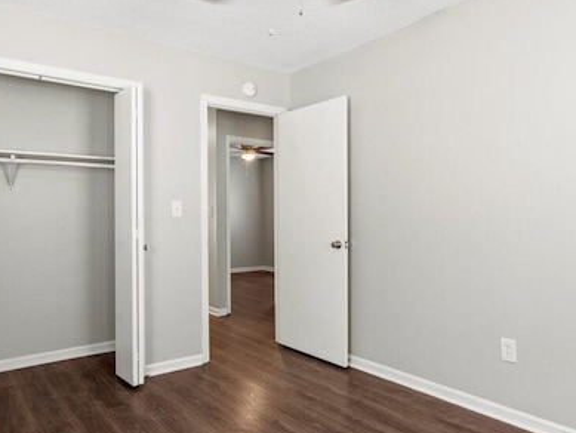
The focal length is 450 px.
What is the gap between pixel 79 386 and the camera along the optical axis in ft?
10.0

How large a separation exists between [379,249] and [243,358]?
1.44m

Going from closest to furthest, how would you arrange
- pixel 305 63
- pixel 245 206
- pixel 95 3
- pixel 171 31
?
pixel 95 3, pixel 171 31, pixel 305 63, pixel 245 206

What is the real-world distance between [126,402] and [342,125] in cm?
250

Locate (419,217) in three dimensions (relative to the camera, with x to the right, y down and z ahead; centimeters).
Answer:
(89, 0, 321)

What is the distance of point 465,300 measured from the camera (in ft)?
9.71

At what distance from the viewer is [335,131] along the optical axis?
11.9 ft

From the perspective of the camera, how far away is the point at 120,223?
321cm

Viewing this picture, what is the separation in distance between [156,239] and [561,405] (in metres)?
2.71

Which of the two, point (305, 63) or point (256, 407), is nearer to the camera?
point (256, 407)

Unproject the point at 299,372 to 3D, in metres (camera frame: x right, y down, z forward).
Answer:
(0.08, 1.18, 3.46)

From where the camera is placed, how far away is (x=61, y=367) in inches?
135

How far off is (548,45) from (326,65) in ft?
5.69

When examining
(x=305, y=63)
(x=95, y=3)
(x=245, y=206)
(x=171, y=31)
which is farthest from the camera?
(x=245, y=206)

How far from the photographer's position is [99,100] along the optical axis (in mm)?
3786

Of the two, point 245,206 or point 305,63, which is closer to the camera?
point 305,63

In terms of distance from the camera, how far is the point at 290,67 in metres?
4.10

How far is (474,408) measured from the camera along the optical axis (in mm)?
2891

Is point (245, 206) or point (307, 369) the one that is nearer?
point (307, 369)

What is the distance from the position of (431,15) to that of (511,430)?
2.57 m

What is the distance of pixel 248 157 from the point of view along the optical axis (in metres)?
8.73

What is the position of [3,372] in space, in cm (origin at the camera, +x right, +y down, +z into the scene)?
(-216, 118, 325)

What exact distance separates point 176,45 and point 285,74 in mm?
1148
